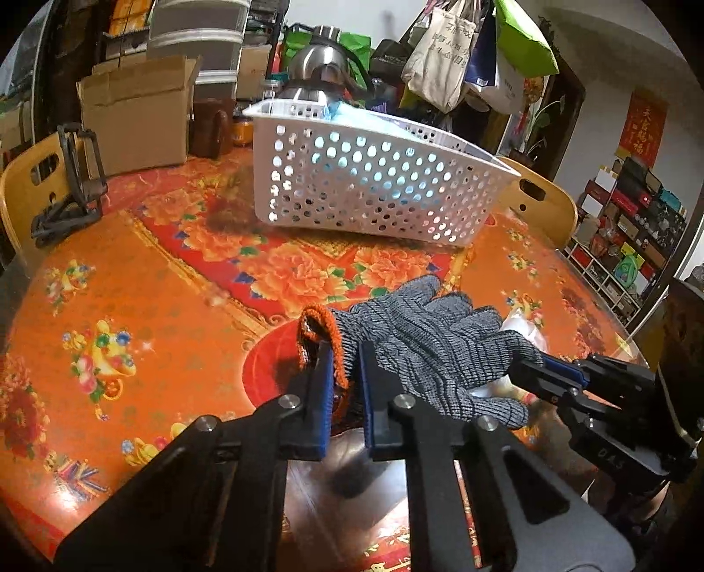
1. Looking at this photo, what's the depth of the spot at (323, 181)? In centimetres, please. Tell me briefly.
It's about 23.7cm away.
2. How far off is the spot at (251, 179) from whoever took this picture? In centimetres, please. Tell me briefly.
Maybe 37.1cm.
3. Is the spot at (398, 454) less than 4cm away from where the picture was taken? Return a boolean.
False
